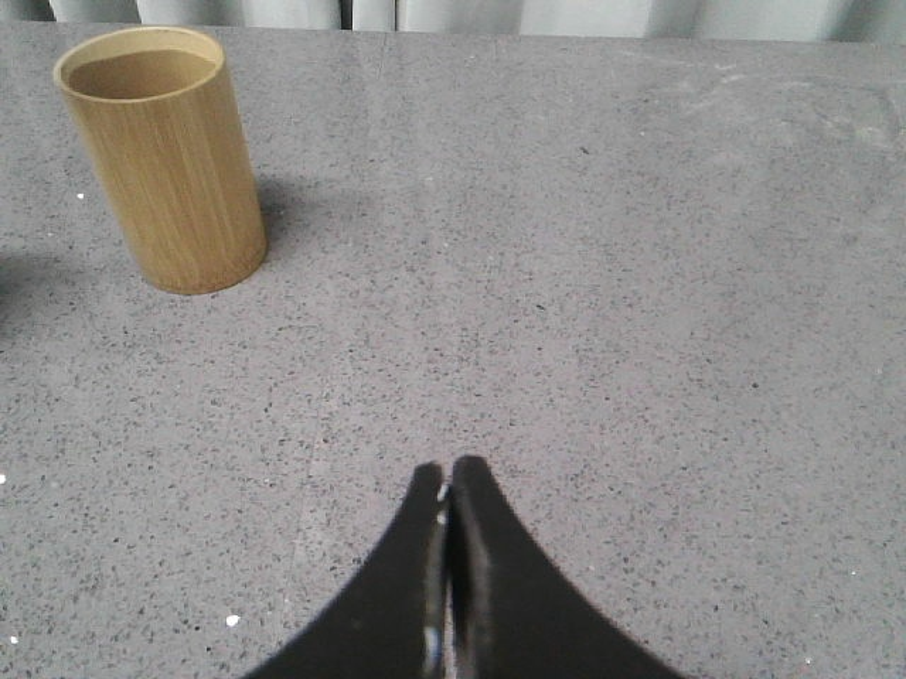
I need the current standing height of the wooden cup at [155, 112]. 12.9cm
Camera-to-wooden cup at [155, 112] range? 33.2cm
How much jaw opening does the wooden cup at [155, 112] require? 7.7cm
